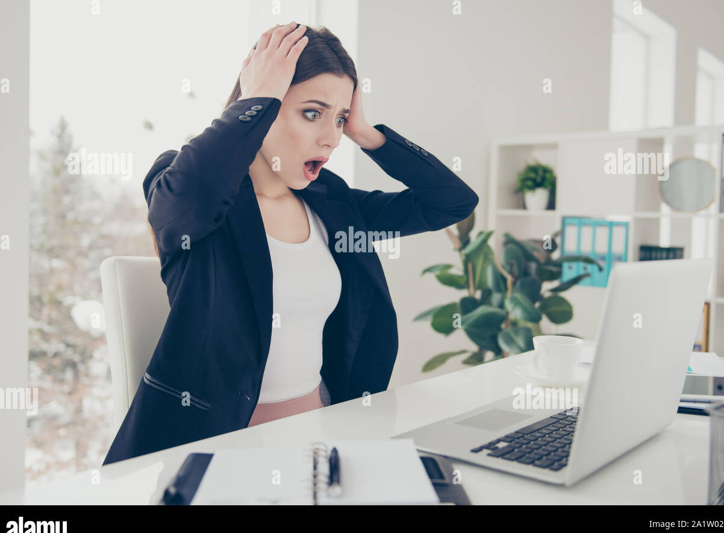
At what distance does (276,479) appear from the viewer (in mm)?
641

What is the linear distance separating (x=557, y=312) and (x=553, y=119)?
1.75m

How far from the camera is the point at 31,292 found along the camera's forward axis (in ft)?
6.99

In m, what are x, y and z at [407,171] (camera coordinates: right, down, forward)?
(0.11, -0.23, 1.54)

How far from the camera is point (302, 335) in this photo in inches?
52.9

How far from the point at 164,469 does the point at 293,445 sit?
0.15 m

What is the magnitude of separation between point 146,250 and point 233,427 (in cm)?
136

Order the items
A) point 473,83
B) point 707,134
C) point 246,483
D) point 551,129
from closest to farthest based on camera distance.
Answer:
point 246,483 < point 707,134 < point 473,83 < point 551,129

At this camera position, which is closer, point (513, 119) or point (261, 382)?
point (261, 382)

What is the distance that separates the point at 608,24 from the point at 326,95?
3442 mm

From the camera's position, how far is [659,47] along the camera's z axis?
4961 mm

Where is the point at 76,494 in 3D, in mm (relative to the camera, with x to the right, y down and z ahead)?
(-294, 234, 656)

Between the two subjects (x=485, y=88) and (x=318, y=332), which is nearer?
(x=318, y=332)

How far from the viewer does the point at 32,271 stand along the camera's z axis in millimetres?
2123

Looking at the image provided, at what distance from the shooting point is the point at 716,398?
1.05 metres

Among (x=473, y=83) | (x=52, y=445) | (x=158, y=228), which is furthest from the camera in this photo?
(x=473, y=83)

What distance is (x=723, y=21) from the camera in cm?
583

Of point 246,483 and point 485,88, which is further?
point 485,88

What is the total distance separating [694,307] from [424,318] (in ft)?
5.57

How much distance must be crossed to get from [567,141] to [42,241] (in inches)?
90.9

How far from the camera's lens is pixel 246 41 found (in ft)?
8.19

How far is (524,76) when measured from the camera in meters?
3.53

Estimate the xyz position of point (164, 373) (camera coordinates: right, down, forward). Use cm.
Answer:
(-35, 19, 113)
